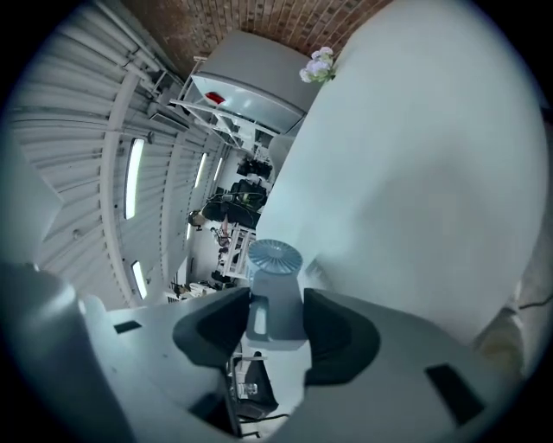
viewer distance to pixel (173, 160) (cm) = 262
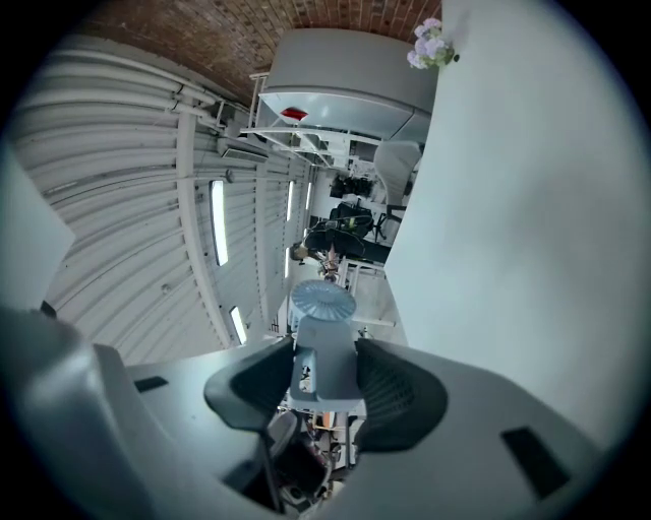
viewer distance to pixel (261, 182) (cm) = 320
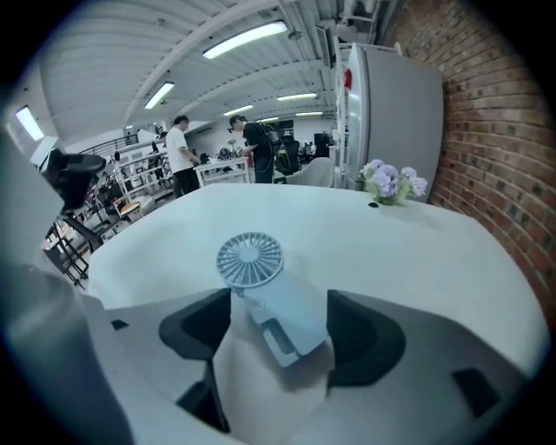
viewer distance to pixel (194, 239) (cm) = 24
